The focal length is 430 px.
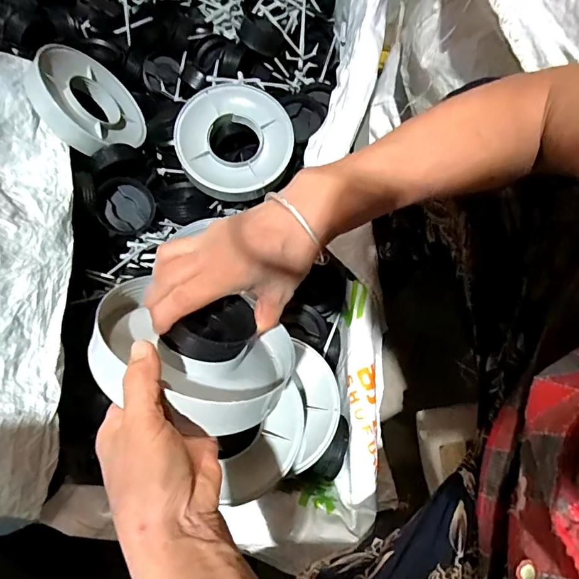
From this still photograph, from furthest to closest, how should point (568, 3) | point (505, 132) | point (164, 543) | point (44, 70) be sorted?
1. point (44, 70)
2. point (568, 3)
3. point (505, 132)
4. point (164, 543)

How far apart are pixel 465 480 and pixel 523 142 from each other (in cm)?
29.4

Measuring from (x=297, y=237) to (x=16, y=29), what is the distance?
703 millimetres

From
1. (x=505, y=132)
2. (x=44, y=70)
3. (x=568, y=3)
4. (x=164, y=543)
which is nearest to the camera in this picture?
(x=164, y=543)

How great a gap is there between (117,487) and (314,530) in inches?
10.88

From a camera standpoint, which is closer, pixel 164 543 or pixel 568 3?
pixel 164 543

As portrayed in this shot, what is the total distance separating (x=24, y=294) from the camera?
427 millimetres

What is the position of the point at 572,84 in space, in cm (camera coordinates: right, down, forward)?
(17.9, -13.0, 27.1)

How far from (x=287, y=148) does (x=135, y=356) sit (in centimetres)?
39.8

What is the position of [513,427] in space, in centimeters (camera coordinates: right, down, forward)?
(17.2, 10.7, 32.9)

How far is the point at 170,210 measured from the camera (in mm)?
630

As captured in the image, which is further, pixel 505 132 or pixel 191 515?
pixel 505 132

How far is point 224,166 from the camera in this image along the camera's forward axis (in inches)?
22.67

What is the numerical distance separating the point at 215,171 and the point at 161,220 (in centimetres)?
11.7

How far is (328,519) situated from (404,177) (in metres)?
0.35

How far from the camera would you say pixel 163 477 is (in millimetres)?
233

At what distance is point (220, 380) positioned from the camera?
0.32 m

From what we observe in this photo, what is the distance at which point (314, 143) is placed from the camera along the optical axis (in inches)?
22.30

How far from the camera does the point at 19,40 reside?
27.09 inches

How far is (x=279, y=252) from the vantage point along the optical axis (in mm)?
293

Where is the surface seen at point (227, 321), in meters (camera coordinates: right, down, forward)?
(-0.052, 0.027, 0.358)

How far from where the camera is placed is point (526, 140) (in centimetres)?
29.6
